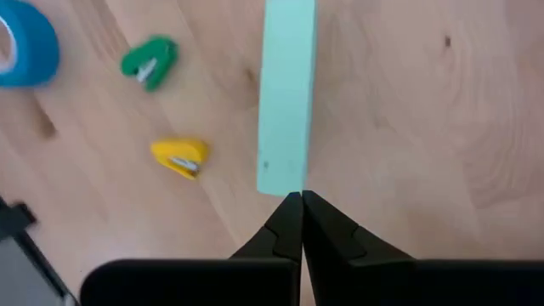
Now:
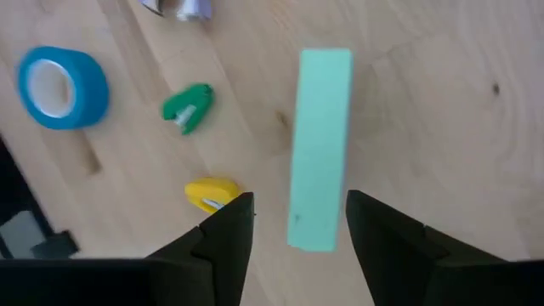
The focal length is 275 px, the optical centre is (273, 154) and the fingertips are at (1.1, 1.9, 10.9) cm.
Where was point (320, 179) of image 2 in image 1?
[288, 126]
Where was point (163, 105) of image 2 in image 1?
[122, 60]
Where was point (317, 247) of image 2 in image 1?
[286, 190]
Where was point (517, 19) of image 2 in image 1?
out of view
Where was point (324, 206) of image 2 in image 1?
[292, 152]
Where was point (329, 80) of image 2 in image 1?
[294, 27]
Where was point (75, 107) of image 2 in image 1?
[17, 63]
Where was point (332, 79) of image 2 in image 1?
[298, 26]
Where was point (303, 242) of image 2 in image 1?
[272, 187]
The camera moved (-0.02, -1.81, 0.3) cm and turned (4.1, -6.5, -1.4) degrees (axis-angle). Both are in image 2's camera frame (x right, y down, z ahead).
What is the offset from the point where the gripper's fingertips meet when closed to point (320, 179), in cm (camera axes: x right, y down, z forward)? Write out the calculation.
Same point in image 1: (288, 126)
Lens distortion: small
Corrected for the turn = (288, 126) rotated by (-4.1, 6.5, 1.4) degrees = (320, 146)
Disparity in y = 146 − 179 = -33 px
Pixels from centre = 146 − 154 = -8 px
Depth = (focal length × move down − pixels from centre × move ahead) ÷ disparity = (275 × (-1.81) − (-8) × 0.3) ÷ (-33) = (-497.75 − (-2.4)) ÷ (-33) = -495.35 ÷ (-33) = 15.0 cm
Right of the camera = (x − centre x) × depth ÷ focal length = (320 − 273) × 15.0 ÷ 275 = 2.6 cm
Down from the camera = (y − centre y) × depth ÷ focal length = (179 − 154) × 15.0 ÷ 275 = 1.4 cm
From the fingertips = (right, down, depth) − fingertips = (2.6, 1.4, 15.0) − (1.1, 1.9, 10.9) = (1.5, -0.5, 4.1) cm
Between the fingers? no
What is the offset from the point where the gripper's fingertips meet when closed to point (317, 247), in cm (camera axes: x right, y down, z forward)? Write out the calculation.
Same point in image 1: (286, 190)
Lens distortion: small
Corrected for the turn = (286, 190) rotated by (-4.1, 6.5, 1.4) degrees = (317, 212)
Disparity in y = 212 − 247 = -35 px
Pixels from centre = 212 − 154 = 58 px
Depth = (focal length × move down − pixels from centre × move ahead) ÷ disparity = (275 × (-1.81) − 58 × 0.3) ÷ (-35) = (-497.75 − 17.4) ÷ (-35) = -515.15 ÷ (-35) = 14.7 cm
Right of the camera = (x − centre x) × depth ÷ focal length = (317 − 273) × 14.7 ÷ 275 = 2.4 cm
Down from the camera = (y − centre y) × depth ÷ focal length = (247 − 154) × 14.7 ÷ 275 = 5.0 cm
From the fingertips = (right, down, depth) − fingertips = (2.4, 5.0, 14.7) − (1.1, 1.9, 10.9) = (1.3, 3.1, 3.8) cm
Between the fingers? no
